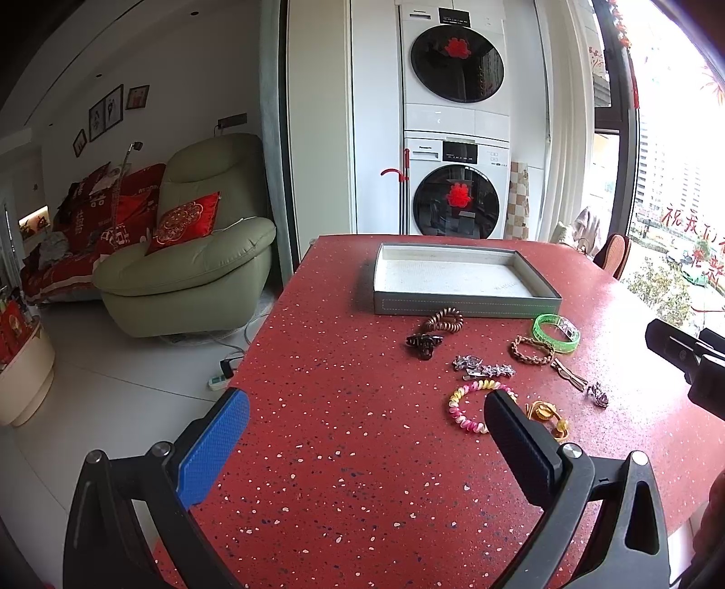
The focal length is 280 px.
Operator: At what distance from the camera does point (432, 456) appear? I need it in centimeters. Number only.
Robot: 20.7
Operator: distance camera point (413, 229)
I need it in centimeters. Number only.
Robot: 149.4
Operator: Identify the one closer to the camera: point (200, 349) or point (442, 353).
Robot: point (442, 353)
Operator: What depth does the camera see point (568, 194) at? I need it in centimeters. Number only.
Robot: 105.9
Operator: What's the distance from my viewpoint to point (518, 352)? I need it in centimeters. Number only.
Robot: 30.1
